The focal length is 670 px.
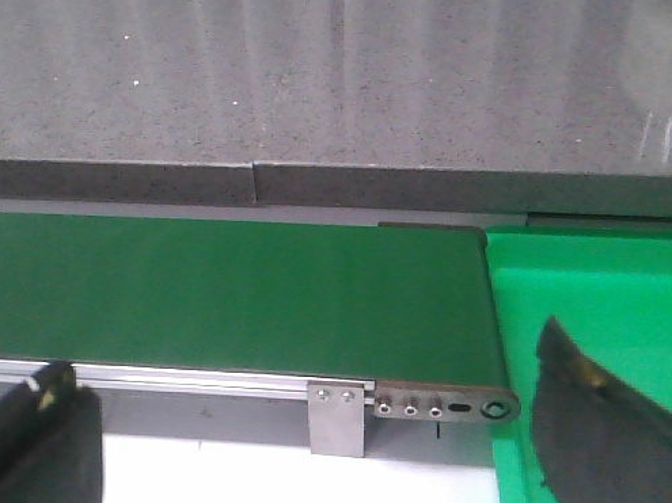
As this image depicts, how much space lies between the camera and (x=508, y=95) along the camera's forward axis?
63.2 cm

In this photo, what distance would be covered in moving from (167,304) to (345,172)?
18.2cm

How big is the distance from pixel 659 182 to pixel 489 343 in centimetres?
21.3

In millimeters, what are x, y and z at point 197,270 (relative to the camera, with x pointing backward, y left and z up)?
(-466, 97, -13)

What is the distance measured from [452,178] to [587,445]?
446 mm

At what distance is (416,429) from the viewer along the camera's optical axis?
1.487 feet

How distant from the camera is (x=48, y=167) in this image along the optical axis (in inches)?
21.47

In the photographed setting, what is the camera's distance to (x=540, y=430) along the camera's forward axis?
0.116m

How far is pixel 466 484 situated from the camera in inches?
16.67

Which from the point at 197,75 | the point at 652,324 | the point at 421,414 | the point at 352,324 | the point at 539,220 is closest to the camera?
the point at 421,414

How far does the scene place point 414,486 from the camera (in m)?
0.422

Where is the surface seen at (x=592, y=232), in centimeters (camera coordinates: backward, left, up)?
(-56.1, -20.8, 1.6)

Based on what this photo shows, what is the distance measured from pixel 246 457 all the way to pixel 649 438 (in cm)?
37.9

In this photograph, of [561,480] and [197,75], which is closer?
[561,480]

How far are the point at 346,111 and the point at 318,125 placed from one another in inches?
1.39

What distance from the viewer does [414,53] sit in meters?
0.716

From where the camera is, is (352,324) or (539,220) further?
(539,220)

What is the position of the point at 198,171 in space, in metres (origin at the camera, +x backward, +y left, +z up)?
(-0.538, 0.112, 0.065)

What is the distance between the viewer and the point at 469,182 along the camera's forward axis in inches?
21.03

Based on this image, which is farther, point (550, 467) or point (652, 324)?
point (652, 324)

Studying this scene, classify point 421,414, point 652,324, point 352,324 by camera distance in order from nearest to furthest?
1. point 421,414
2. point 352,324
3. point 652,324

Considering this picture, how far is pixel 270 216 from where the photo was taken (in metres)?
0.564

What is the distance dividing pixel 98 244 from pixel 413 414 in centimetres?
25.9
